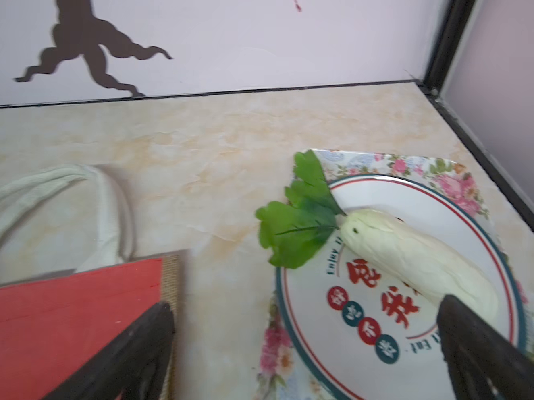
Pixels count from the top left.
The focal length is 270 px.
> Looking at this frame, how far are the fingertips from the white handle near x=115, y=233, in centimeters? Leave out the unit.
27.5
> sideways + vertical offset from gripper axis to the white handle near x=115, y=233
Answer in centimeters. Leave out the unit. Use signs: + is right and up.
(-20.1, -10.2)
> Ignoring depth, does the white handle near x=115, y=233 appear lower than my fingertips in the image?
no
